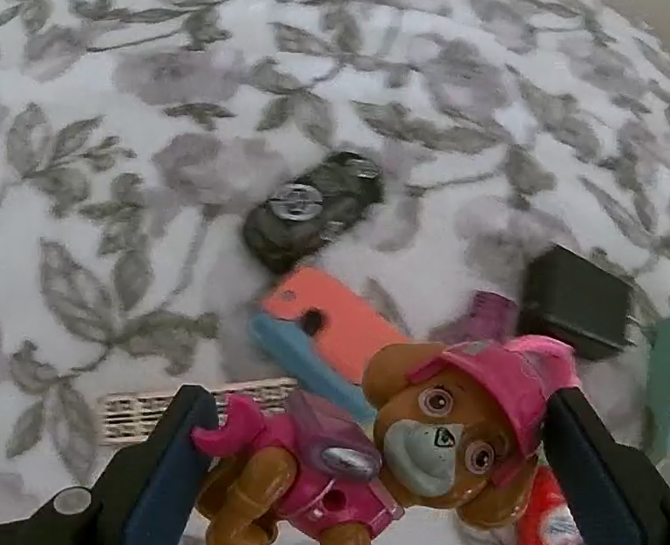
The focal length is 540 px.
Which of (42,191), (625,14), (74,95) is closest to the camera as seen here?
(42,191)

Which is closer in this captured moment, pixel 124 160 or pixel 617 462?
pixel 617 462

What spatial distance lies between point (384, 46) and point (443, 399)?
0.263 meters

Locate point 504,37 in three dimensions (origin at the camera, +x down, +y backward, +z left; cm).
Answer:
(-16.3, -33.4, -11.6)

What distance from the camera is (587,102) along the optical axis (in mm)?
321

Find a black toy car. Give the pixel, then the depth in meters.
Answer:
(314, 210), 0.228 meters

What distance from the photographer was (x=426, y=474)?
96mm

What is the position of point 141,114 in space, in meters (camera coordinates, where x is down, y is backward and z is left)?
(-0.082, -0.261, 0.103)

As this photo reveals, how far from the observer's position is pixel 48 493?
18.7 cm

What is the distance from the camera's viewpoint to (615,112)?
0.324 meters

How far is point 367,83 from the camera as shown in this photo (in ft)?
0.964

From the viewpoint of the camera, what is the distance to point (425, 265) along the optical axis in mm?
256

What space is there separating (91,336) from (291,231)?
10.0cm

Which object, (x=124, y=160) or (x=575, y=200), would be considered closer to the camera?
(x=124, y=160)

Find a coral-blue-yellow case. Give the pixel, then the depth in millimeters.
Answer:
(318, 323), 217 millimeters

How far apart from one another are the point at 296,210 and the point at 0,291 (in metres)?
0.145

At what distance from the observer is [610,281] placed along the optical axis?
0.238m

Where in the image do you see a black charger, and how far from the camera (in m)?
(579, 302), 0.230 m

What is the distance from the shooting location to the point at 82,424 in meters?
0.201

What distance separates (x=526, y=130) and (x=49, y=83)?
28.2 cm
